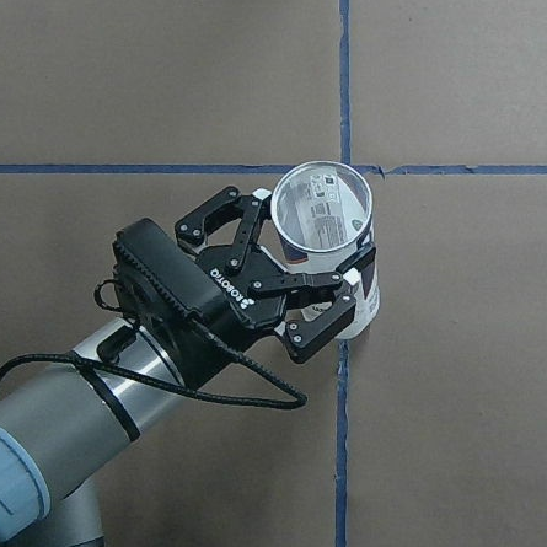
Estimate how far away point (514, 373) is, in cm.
82.2
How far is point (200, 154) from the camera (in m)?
0.901
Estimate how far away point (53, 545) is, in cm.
61.3
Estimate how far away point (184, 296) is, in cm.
52.4
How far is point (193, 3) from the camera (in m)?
0.972
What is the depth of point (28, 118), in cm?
91.3
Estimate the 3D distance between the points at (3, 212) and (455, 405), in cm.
49.5
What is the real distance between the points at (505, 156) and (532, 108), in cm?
7.0
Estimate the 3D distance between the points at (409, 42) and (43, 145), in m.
0.409
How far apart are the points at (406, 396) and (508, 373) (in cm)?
10.0
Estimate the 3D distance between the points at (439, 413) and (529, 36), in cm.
44.0
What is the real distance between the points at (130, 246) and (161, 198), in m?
0.357
